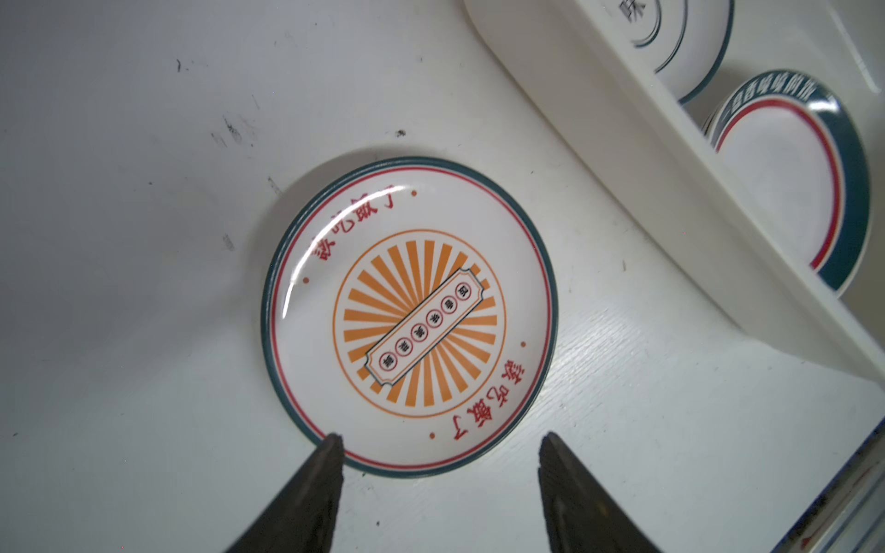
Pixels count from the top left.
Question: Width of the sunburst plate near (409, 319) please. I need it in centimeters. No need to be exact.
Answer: 18 centimeters

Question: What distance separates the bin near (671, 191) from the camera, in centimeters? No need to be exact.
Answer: 18 centimeters

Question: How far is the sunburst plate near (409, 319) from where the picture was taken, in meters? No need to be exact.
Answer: 0.20 meters

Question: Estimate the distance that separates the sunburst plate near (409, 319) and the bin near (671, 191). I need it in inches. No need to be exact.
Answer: 7 inches

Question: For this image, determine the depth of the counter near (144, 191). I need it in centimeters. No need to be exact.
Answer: 17 centimeters

